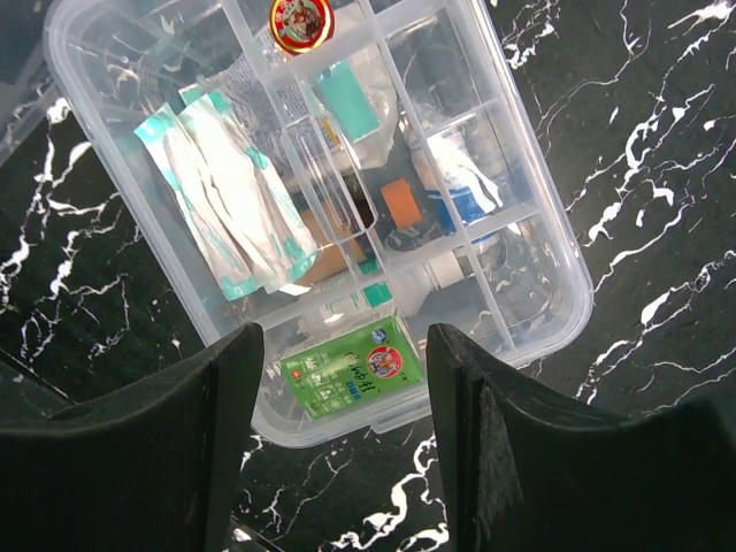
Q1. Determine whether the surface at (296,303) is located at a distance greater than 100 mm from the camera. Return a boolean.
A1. true

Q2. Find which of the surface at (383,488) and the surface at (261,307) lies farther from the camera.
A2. the surface at (383,488)

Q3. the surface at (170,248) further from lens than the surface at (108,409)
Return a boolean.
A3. true

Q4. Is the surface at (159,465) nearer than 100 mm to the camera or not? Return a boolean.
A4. true

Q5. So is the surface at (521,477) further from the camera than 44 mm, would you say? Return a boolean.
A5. true

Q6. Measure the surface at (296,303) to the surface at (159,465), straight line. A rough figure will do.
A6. about 142 mm

